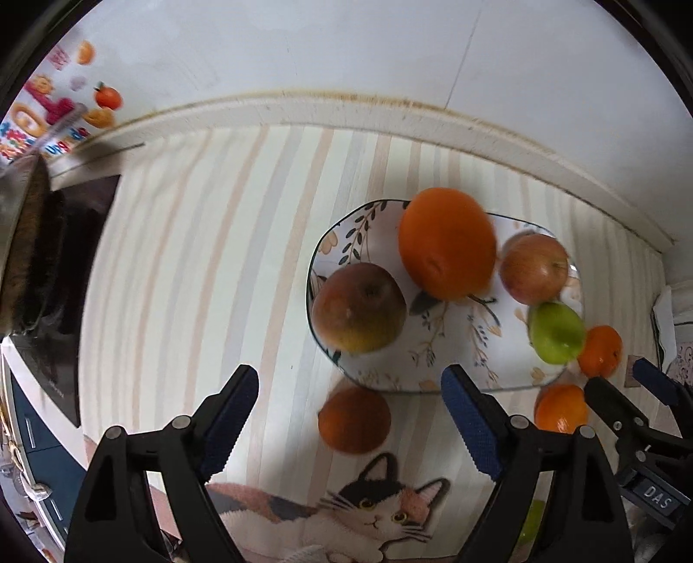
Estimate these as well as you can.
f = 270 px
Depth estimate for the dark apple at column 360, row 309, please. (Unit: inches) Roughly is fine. 6 inches
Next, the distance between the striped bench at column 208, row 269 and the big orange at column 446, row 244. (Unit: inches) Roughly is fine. 9 inches
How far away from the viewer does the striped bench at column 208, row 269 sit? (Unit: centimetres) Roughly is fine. 24 centimetres
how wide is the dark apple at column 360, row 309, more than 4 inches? no
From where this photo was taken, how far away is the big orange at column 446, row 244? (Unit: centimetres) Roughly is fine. 16 centimetres
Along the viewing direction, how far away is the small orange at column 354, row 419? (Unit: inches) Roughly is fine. 7 inches
